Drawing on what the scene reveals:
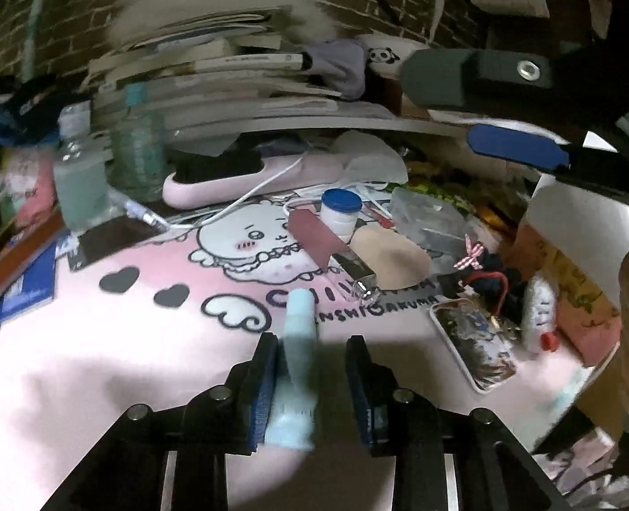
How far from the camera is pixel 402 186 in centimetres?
33.3

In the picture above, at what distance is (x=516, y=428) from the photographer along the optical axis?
0.334 feet

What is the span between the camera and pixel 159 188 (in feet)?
0.720

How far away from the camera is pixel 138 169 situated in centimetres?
20.8

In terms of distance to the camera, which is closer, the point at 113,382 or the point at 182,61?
the point at 113,382

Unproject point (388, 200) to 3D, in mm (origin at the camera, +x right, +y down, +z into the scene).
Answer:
(86, -64, 309)

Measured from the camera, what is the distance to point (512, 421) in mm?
106

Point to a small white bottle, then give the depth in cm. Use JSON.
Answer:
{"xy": [539, 320], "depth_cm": 13.7}

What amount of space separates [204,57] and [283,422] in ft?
1.129

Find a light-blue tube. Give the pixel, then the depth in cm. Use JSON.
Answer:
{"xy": [297, 361], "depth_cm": 11.1}

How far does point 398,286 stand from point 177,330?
14.0cm

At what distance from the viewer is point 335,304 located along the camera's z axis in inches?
6.40

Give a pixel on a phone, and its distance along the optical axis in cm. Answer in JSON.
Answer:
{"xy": [471, 342], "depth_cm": 14.3}

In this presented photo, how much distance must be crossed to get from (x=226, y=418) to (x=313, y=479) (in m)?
0.052

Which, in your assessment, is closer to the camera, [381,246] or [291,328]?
[291,328]

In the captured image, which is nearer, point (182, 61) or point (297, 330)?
point (297, 330)

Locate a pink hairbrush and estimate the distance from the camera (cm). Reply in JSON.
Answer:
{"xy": [229, 182], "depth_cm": 22.5}

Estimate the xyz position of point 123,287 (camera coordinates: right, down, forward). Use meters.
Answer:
(-0.118, 0.018, 0.140)

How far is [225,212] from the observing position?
22.1 cm

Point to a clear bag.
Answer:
(428, 218)

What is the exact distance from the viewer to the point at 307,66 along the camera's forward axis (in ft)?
0.902

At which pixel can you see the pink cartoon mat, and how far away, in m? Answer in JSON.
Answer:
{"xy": [84, 370], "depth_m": 0.092}

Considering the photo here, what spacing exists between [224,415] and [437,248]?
223 mm
